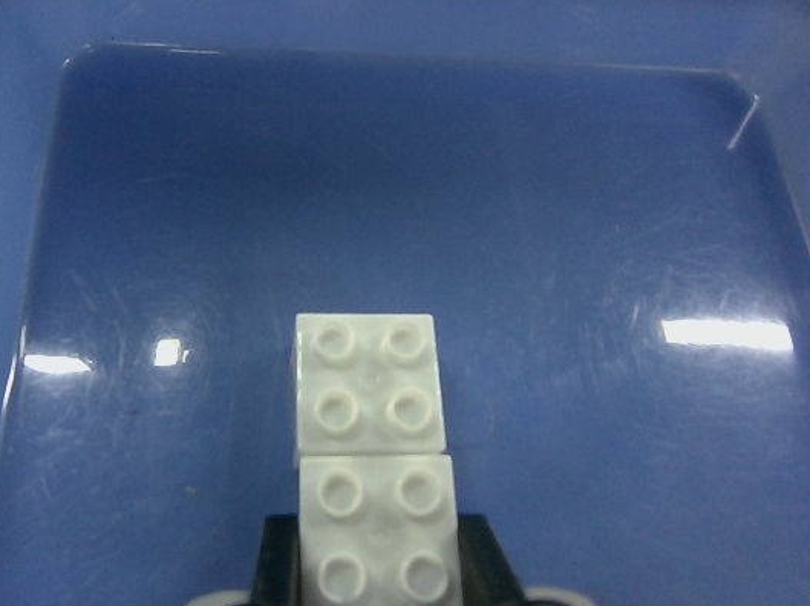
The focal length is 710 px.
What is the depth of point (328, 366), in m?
0.158
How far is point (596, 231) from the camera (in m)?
0.202
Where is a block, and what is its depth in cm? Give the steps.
Location: (378, 559)
Endpoints: (301, 540), (455, 537)
Size in pixels = √((455 − 301)² + (540 − 537)²) = 154 px
Real size ≈ 3.1 cm
Depth = focal length × real size / size in pixels = 710 × 3.1 / 154 = 14.3 cm
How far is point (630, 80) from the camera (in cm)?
22.6
